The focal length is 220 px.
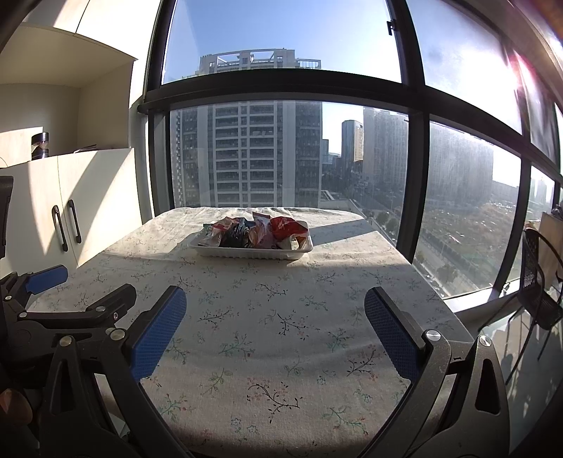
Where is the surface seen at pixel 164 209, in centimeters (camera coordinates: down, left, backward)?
(-8.0, 46.9, -83.7)

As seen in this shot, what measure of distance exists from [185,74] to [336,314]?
95.1 cm

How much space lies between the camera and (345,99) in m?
0.629

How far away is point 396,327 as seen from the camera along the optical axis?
76 millimetres

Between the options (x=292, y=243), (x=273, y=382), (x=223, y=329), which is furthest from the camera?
(x=292, y=243)

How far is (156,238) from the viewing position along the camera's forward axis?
1.689 feet

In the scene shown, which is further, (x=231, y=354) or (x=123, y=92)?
(x=123, y=92)

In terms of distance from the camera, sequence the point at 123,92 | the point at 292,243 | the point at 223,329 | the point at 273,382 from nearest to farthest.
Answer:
the point at 273,382
the point at 223,329
the point at 292,243
the point at 123,92

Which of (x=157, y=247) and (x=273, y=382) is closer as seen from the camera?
(x=273, y=382)

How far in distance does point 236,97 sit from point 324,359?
0.783 meters

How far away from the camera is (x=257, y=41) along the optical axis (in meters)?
0.605

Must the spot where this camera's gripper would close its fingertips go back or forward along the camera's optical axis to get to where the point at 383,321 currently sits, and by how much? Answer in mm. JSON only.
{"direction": "back", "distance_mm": 41}

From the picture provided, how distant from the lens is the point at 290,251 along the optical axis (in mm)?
403

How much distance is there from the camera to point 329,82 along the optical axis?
590mm

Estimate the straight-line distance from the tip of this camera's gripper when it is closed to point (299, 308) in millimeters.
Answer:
177

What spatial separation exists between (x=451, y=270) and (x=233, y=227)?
106.5cm

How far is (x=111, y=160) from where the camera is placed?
545 millimetres

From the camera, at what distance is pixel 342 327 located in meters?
0.244

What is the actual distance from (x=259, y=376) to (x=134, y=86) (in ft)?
3.099

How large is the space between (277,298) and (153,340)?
0.250 m

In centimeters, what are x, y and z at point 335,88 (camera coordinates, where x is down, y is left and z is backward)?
(-46.2, -20.0, -59.3)

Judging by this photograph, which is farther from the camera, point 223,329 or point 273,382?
point 223,329

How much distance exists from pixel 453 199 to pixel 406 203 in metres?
0.255

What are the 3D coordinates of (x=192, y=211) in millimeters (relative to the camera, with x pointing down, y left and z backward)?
(-63, 302, -758)

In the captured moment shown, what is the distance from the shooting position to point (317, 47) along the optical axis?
1.948ft

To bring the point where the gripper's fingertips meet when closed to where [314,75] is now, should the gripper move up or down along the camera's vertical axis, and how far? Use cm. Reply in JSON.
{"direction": "up", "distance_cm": 54.2}

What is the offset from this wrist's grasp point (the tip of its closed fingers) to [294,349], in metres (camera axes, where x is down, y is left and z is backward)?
(0.098, -0.020, -0.087)
